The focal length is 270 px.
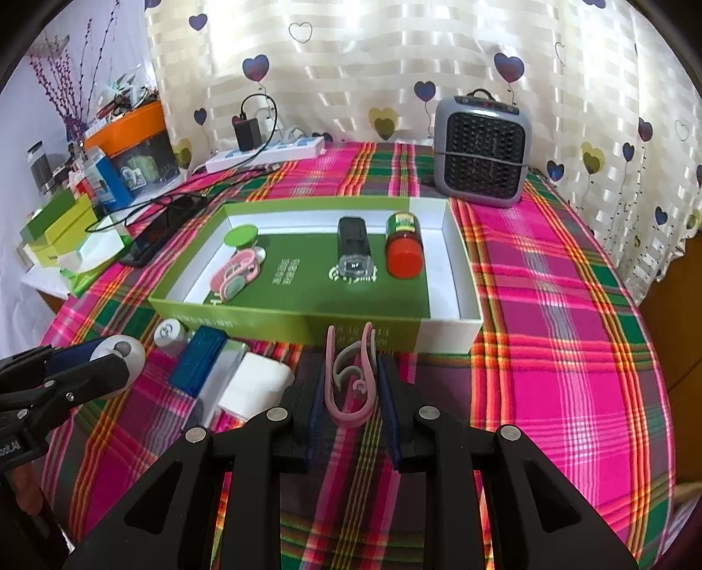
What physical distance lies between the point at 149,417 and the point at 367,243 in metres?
0.219

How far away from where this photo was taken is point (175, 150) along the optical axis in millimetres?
449

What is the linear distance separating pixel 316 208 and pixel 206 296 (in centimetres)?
13.4

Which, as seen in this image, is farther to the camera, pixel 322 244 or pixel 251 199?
pixel 251 199

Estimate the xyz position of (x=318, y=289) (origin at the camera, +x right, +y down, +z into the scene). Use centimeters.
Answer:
(-2.4, -0.3, 21.1)

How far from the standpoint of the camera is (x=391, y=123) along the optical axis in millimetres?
463

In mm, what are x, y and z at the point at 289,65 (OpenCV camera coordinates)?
(-118, -453, 382)

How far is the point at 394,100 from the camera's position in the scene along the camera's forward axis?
0.422m

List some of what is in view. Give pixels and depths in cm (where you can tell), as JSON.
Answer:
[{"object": "white round cap", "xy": [168, 333], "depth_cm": 17.0}, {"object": "white charger", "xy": [257, 385], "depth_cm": 14.0}, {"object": "green lid", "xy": [240, 236], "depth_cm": 22.3}, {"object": "pink clip", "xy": [351, 382]}, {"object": "red-capped jar", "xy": [403, 250], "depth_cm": 19.5}, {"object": "grey mini heater", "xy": [481, 158], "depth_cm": 24.9}]

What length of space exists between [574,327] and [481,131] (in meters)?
0.218

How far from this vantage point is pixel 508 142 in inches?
8.81

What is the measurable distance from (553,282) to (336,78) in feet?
1.658

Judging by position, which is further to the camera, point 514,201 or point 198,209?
point 198,209

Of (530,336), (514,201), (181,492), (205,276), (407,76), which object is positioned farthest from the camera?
(407,76)

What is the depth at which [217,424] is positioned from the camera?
137 millimetres

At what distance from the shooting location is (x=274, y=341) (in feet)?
0.588

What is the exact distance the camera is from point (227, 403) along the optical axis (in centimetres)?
13.2

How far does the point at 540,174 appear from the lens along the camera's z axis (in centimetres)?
39.7
